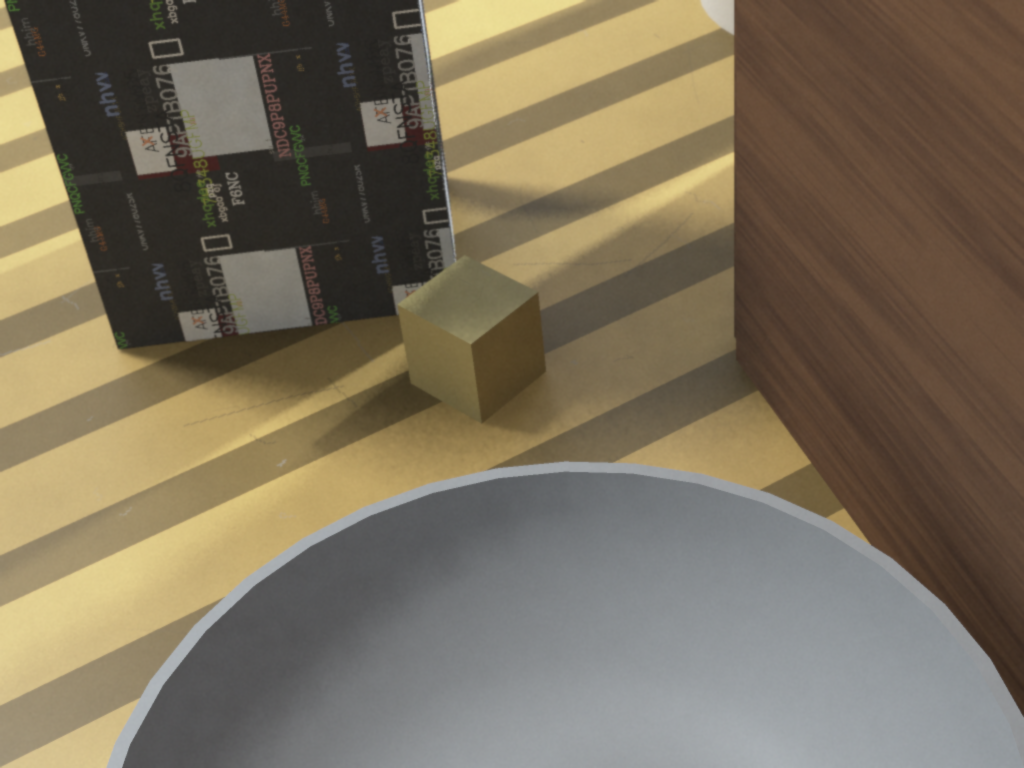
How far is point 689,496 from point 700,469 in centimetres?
5.8

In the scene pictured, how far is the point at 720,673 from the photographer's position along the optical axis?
1.145 feet

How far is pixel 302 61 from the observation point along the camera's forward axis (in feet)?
1.335

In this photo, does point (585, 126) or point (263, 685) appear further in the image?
point (585, 126)

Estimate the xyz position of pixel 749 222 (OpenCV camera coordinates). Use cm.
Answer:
(5.7, -3.9, 39.9)

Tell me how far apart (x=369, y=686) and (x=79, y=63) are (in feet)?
0.547

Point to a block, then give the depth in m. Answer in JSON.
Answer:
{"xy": [473, 338], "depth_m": 0.411}

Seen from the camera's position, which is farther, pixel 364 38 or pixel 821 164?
pixel 364 38

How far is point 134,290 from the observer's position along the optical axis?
0.449 m

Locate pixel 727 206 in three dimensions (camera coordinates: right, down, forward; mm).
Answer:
(63, -52, 487)

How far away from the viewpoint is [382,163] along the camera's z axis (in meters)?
0.429

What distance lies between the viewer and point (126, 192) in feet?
1.403

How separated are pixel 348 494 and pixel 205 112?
0.331 ft

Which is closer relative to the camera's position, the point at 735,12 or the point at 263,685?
the point at 263,685

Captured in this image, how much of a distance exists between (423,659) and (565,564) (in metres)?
0.036

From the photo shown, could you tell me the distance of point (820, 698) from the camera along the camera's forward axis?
0.337m

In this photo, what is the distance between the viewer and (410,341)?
0.430 metres

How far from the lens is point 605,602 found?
1.178 feet
